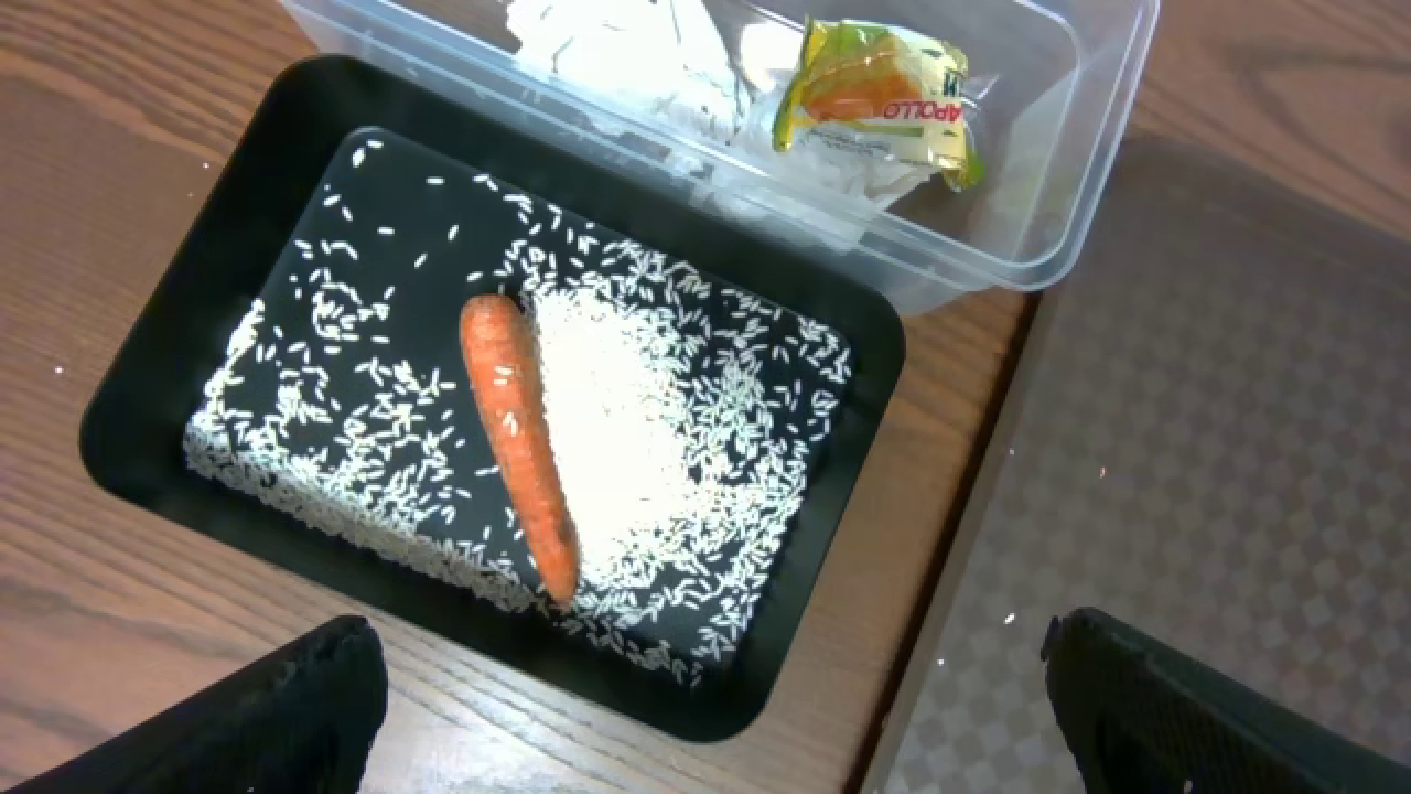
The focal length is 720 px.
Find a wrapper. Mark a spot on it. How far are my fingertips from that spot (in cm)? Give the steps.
Where the fingertips would meet: at (702, 651), depth ≈ 9.5 cm
Wrapper: at (885, 89), depth ≈ 29.8 cm
Ahead = object depth − fingertip depth = 29.8 − 9.5 = 20.3 cm
Right of the fingertips ≈ 7.4 cm
Down from the fingertips ≈ -16.2 cm
Distance = √(ahead² + right² + down²) = √(20.3² + 7.4² + (-16.2)²) = 27.0 cm
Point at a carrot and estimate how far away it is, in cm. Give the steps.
Pixel: (519, 442)
Edge pixels: (486, 293), (556, 608)
Apparent size = √((556 − 486)² + (608 − 293)²) = 323 px
True size ≈ 13.1 cm
Depth = focal length × true size ÷ apparent size = 720 × 13.1 ÷ 323 = 29.2 cm
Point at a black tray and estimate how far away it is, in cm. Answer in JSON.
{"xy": [153, 398], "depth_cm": 28.1}
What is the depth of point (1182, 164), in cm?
34.5
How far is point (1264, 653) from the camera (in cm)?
32.1
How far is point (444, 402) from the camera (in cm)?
30.6
